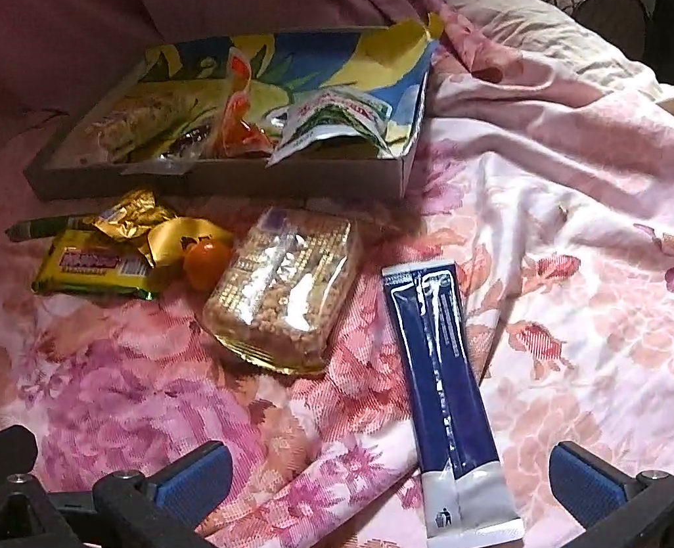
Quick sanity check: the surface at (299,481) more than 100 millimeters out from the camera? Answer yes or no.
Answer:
yes
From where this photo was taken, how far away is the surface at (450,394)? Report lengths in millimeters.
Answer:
around 244 millimeters
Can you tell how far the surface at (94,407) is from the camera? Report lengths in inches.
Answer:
around 10.2 inches
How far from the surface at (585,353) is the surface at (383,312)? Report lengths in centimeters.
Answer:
around 12.2 centimeters
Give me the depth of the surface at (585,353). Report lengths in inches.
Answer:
around 9.9 inches
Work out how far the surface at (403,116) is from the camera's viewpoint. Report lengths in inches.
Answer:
around 15.5 inches
